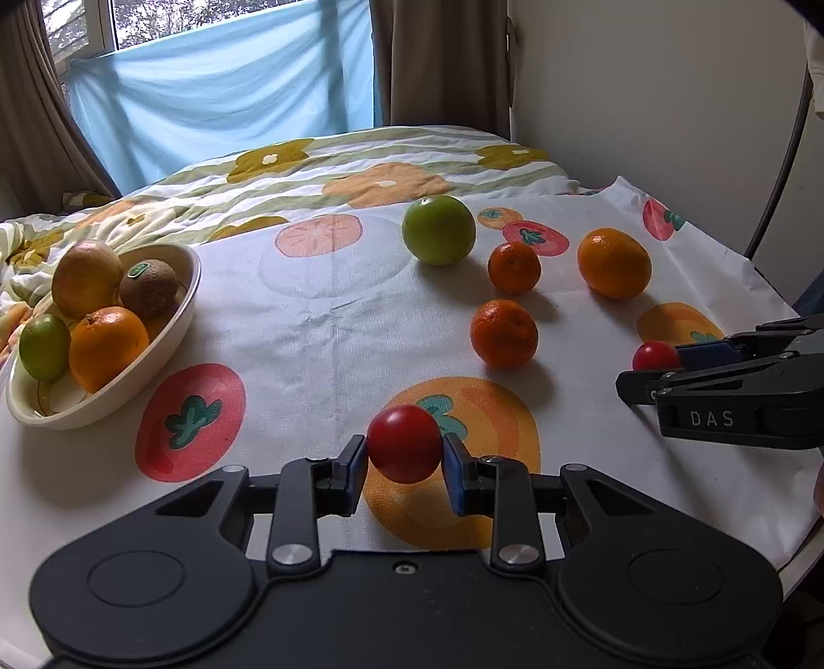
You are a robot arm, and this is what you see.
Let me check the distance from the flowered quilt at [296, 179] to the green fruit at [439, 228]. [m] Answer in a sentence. The distance from the flowered quilt at [296, 179] to the green fruit at [439, 228] is 0.787 meters.
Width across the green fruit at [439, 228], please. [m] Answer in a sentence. The true width of the green fruit at [439, 228] is 0.053 meters.
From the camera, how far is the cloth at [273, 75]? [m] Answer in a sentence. The photo places the cloth at [273, 75] at a depth of 1.135 meters.
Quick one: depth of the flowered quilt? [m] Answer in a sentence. The camera is separated from the flowered quilt by 0.886 meters.
